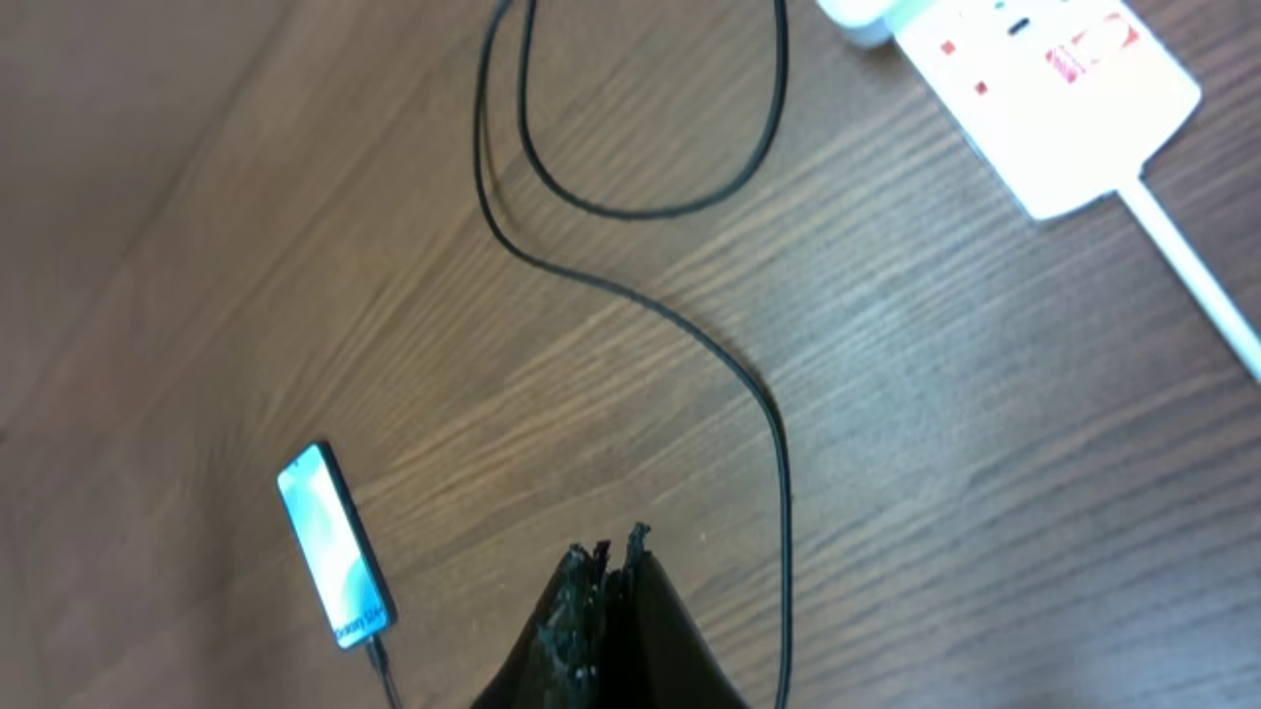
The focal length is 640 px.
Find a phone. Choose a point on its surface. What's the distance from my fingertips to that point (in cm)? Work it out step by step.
Where the fingertips would meet: pixel (623, 586), depth ~ 9.5 cm
Phone: pixel (343, 568), depth ~ 50.8 cm
Ahead = object depth - fingertip depth = 50.8 - 9.5 = 41.3 cm
Right of the fingertips ~ -22.4 cm
Down from the fingertips ~ 13.8 cm
Straight-line distance = sqrt(ahead**2 + right**2 + down**2) = sqrt(41.3**2 + (-22.4)**2 + 13.8**2) = 49.0 cm
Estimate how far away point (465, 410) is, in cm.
44.3
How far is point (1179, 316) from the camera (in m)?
0.250
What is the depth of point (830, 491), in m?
0.322
